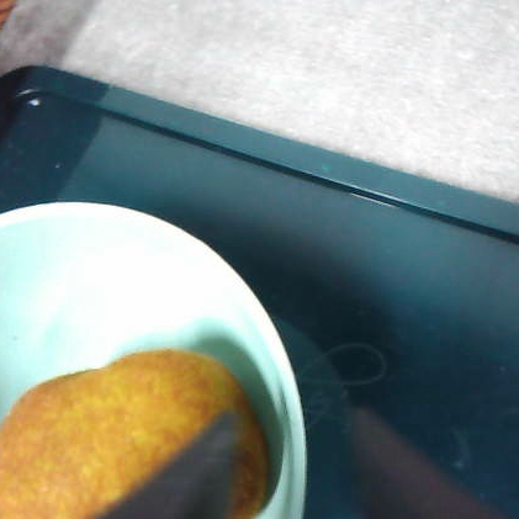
Q: Between saying the bowl located at (x=40, y=292) is on the photo's right and saying it is on the photo's left, which is the mistake, the second or the first?
A: the first
Q: If the left and right halves of the photo were swapped, would the part of the bowl located at (x=40, y=292) end up in the right half?
A: yes
Q: Imagine wiping the image blank with a sideways stroke beginning at the left border. Does the dark rectangular tray located at (x=506, y=329) vanish ahead of the centre point?
A: no
